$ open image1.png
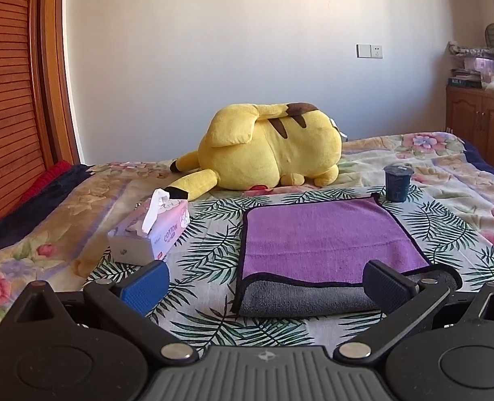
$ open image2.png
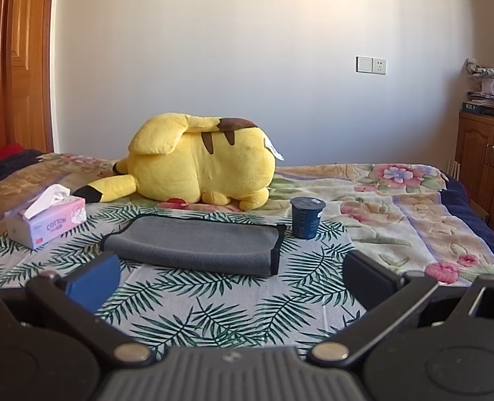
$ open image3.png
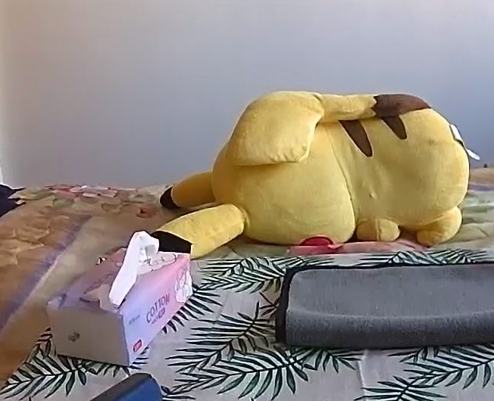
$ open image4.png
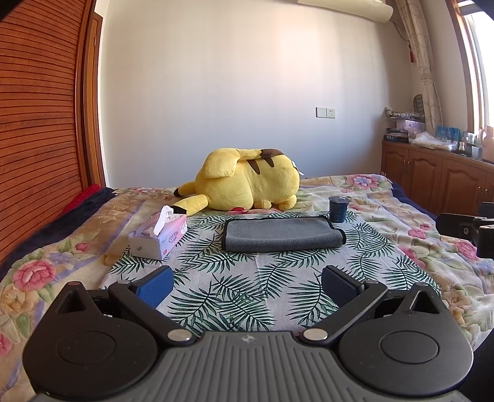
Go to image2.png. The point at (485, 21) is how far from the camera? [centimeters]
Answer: Roughly 140.1 cm from the viewpoint.
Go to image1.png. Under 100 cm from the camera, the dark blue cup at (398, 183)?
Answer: yes
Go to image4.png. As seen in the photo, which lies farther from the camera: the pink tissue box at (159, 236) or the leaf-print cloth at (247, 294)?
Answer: It's the pink tissue box.
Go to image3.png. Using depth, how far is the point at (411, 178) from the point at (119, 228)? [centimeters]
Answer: Approximately 46.6 cm.
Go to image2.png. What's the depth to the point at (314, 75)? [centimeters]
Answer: Approximately 165.4 cm.
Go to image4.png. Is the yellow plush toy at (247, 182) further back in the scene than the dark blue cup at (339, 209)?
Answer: yes
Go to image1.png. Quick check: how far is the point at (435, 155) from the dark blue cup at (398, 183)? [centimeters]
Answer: approx 48.3 cm
